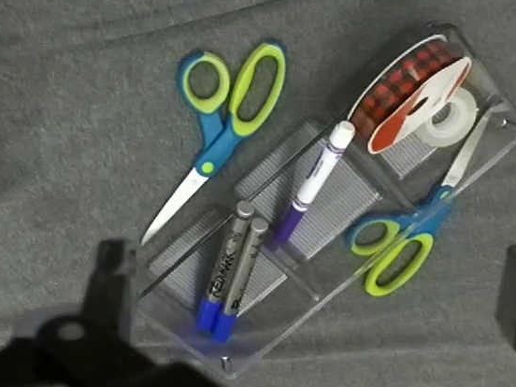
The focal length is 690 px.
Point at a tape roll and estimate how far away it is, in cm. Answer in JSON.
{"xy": [443, 132], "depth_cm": 58.5}
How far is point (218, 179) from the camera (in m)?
0.60
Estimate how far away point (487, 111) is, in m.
0.58
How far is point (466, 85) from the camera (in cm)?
57.0
